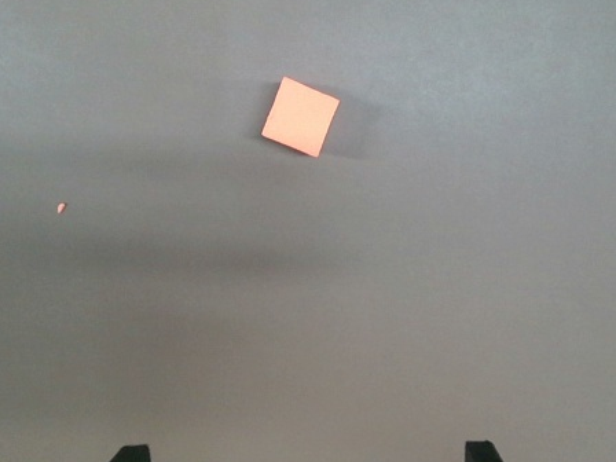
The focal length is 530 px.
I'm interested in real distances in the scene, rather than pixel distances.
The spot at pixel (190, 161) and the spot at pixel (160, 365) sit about 0.255 meters from each other.
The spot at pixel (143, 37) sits 0.583 meters from the camera.
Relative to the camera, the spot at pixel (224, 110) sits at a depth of 0.594 meters.
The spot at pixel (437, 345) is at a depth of 0.635 meters.
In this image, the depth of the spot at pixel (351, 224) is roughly 0.611 meters.
